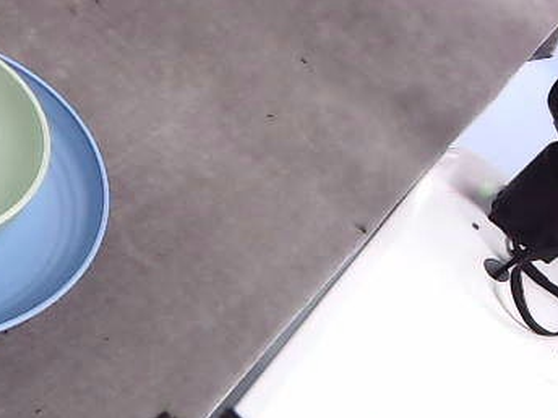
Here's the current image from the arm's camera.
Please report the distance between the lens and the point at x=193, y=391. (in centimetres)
roughly 37.6 cm

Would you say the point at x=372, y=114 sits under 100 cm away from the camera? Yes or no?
yes

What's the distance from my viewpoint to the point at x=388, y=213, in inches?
roughly 21.0 in

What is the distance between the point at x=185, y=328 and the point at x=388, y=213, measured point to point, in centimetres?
roughly 19.7 cm

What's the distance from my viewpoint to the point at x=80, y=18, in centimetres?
roughly 51.4 cm

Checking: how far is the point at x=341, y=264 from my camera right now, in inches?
roughly 18.9 in

